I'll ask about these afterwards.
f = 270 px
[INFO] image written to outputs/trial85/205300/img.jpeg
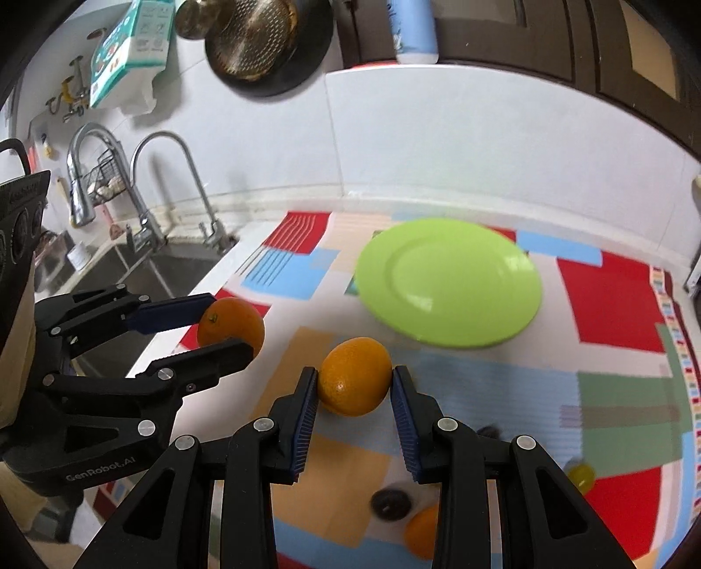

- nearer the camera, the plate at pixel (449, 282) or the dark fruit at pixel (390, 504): The dark fruit
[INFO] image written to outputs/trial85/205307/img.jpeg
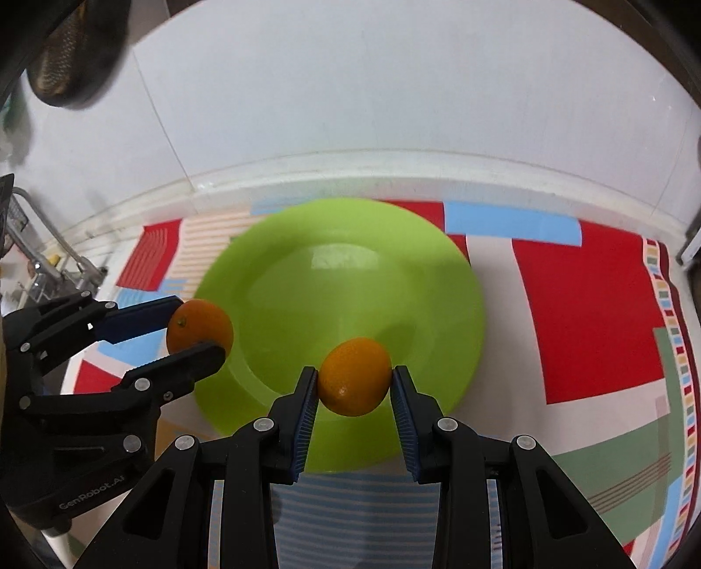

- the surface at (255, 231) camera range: 227 mm
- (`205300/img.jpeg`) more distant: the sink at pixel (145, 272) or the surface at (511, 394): The sink at pixel (145, 272)
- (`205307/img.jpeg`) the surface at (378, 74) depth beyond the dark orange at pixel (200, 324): 29 mm
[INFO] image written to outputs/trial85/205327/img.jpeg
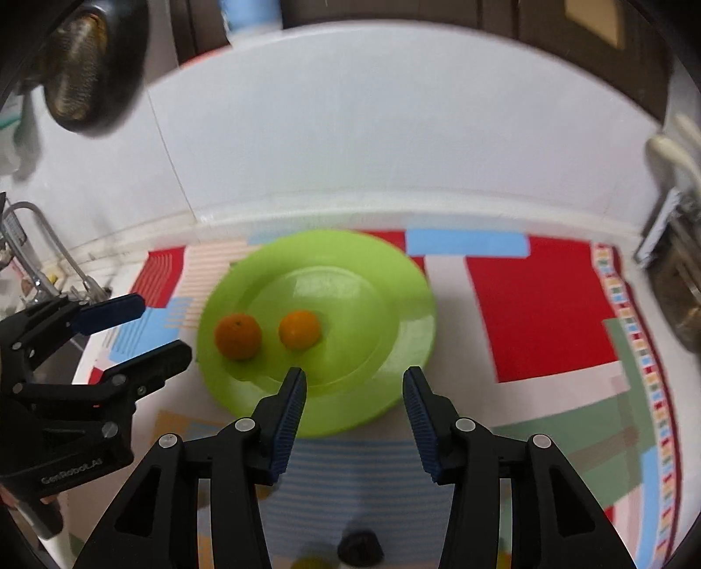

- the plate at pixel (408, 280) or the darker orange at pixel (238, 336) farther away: The plate
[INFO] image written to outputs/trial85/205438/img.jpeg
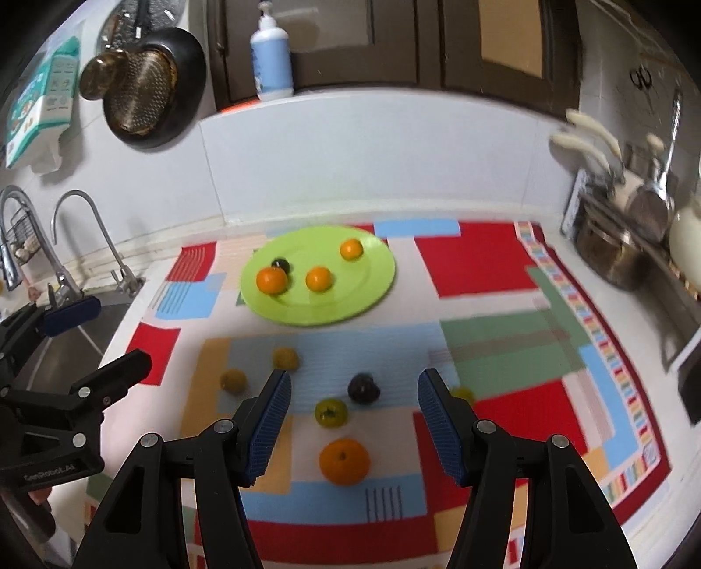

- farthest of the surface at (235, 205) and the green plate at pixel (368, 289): The surface at (235, 205)
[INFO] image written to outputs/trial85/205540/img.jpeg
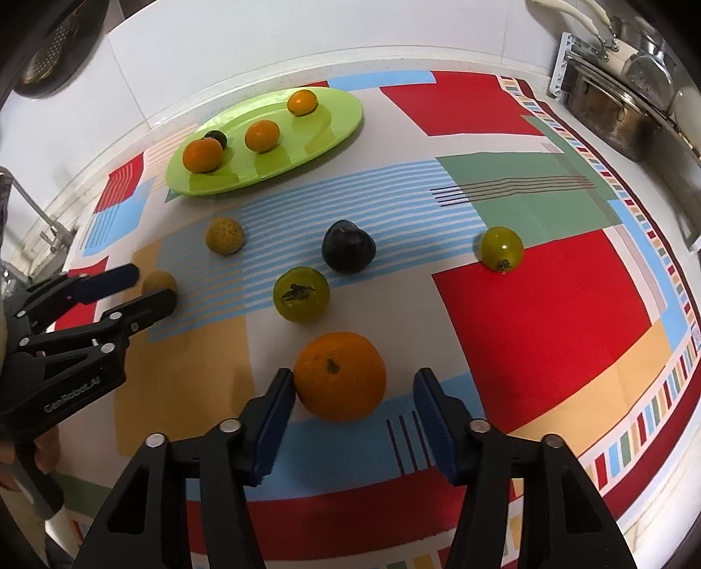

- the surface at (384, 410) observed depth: 122 mm
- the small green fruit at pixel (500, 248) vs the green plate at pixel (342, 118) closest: The small green fruit
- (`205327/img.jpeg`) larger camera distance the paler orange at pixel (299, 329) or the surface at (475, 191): The surface at (475, 191)
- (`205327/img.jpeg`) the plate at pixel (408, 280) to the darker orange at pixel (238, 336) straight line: 157 mm
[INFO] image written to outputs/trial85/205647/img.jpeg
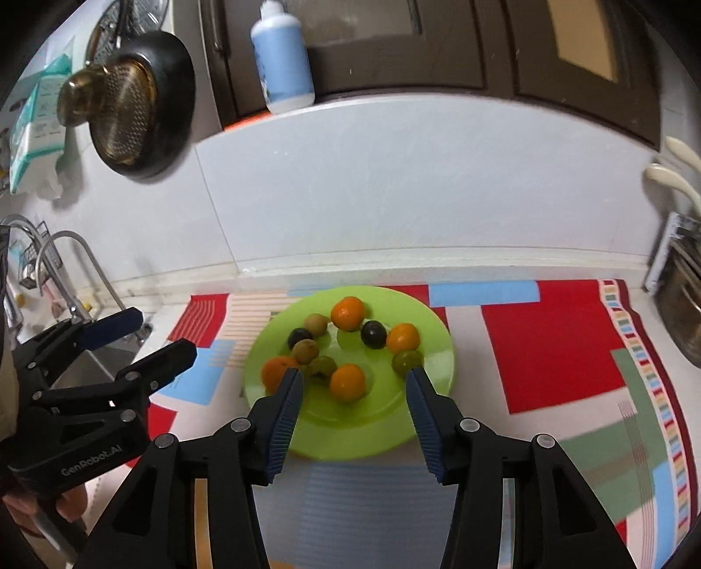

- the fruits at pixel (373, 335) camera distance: 274 mm
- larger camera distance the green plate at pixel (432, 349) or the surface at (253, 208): The surface at (253, 208)
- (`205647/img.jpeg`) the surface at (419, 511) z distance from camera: 158 mm
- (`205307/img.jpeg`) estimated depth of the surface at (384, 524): 116 mm
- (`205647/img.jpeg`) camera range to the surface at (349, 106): 223 mm
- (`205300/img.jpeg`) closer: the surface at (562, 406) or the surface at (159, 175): The surface at (562, 406)
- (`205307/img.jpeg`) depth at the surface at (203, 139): 202 mm
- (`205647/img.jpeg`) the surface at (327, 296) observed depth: 342 mm
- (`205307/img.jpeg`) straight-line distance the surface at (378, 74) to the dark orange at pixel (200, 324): 209 mm
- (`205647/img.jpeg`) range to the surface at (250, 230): 334 mm
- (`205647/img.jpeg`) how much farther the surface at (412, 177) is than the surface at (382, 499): 99 mm
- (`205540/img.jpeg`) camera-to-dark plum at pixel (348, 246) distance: 138 mm
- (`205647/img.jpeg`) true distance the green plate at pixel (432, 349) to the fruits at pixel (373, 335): 62 mm
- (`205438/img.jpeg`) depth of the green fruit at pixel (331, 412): 215 mm
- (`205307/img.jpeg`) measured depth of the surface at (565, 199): 193 mm
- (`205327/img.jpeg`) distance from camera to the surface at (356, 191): 281 mm
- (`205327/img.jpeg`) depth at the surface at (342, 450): 174 mm
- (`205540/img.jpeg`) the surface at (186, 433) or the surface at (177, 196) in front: The surface at (186, 433)
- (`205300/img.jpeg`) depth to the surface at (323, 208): 427 mm
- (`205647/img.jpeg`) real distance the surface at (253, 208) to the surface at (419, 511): 365 mm
